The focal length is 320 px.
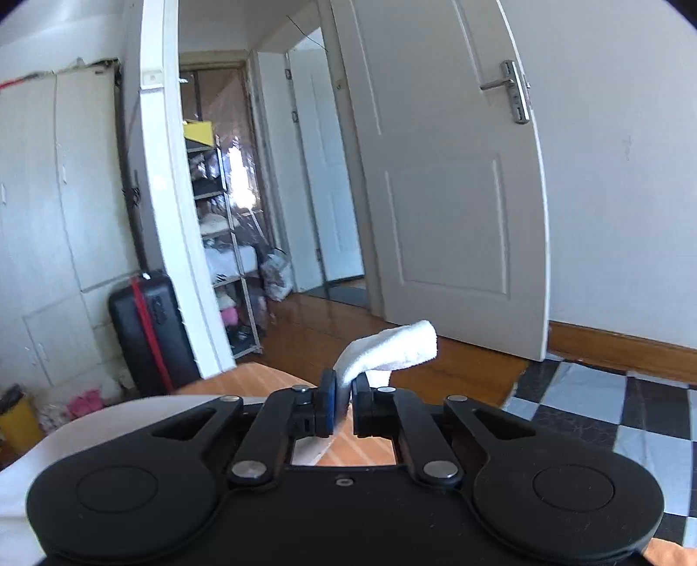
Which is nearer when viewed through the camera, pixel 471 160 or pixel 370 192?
pixel 471 160

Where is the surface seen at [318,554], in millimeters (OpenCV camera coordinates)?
(-4, 37, 37)

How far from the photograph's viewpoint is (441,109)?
102.2 centimetres

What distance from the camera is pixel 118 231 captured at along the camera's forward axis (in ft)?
4.407

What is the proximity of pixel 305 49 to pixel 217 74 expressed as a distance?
75.4 cm

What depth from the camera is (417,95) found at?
1.071 meters

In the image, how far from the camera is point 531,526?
0.037 m

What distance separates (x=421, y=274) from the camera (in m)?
1.375

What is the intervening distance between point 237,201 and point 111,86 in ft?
4.284

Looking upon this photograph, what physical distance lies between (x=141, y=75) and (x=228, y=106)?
1576mm

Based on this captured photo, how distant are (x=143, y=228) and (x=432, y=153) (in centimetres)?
122.2

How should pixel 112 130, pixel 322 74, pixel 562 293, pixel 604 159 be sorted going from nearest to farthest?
1. pixel 604 159
2. pixel 562 293
3. pixel 112 130
4. pixel 322 74

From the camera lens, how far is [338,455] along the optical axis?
22.5 cm

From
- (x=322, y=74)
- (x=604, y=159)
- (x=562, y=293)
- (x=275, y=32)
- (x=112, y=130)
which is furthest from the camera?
(x=322, y=74)

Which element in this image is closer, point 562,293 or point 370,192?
point 562,293

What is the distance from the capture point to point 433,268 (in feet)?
4.316

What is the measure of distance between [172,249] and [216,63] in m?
2.022

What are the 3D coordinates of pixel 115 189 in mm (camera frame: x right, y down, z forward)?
(-1173, -582, 1293)

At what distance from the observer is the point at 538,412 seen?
2.604 ft

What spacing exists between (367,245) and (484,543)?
161.1cm

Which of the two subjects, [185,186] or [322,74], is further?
[322,74]

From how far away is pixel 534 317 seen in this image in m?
1.009

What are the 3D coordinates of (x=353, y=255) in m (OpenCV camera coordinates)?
(0.084, -0.376, 2.586)
